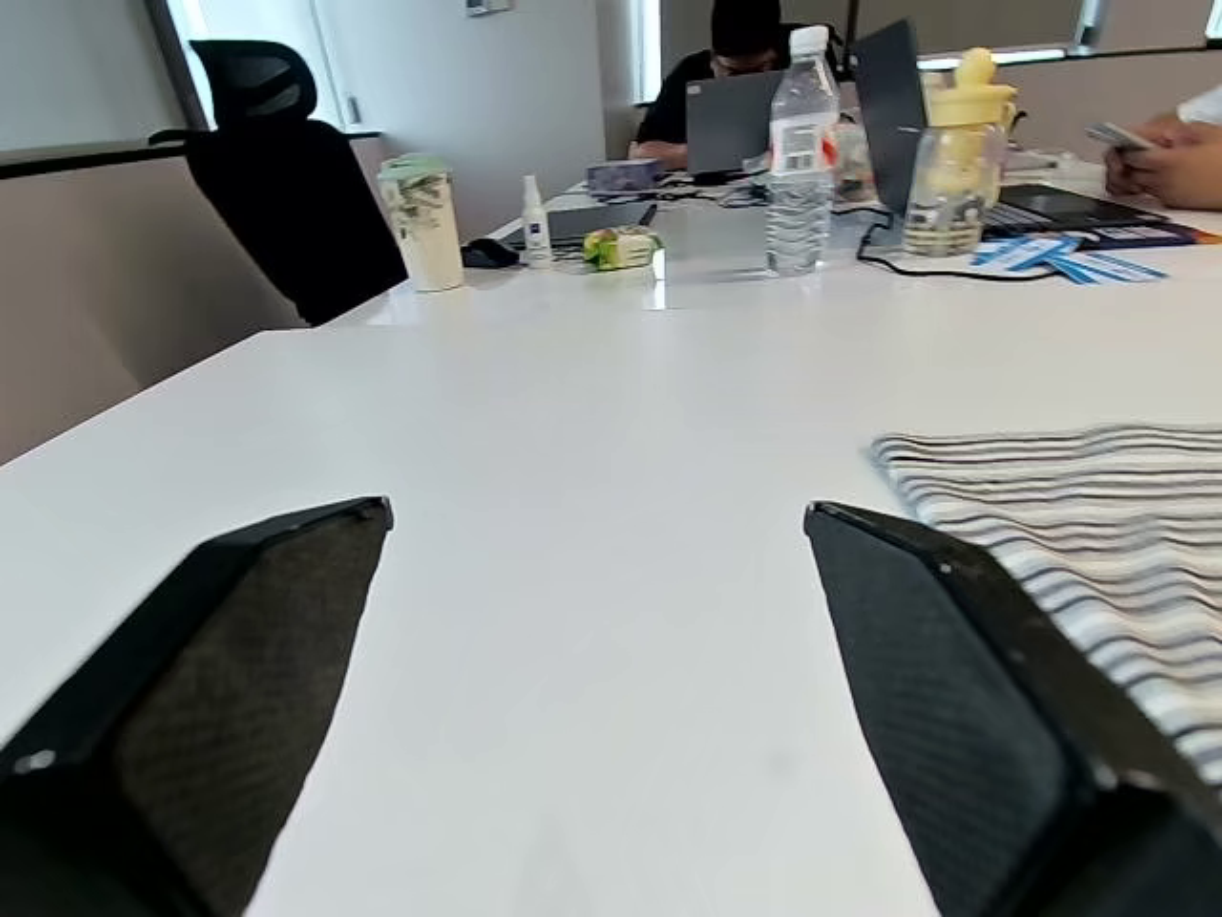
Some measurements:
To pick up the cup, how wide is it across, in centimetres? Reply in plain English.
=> Approximately 7.9 centimetres.
